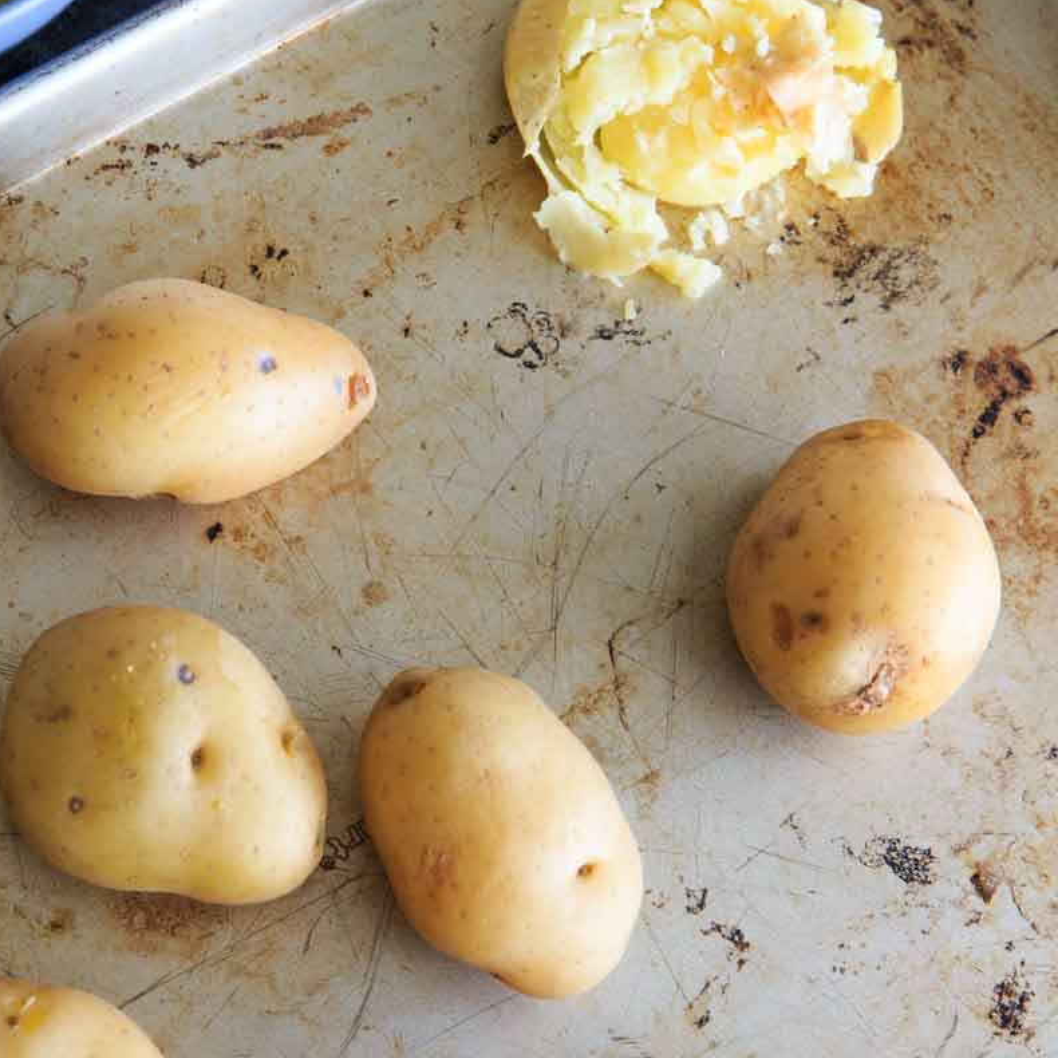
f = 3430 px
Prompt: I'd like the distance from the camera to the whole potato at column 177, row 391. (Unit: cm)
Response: 57.1 centimetres

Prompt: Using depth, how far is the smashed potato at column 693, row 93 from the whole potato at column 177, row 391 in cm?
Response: 11.9 centimetres

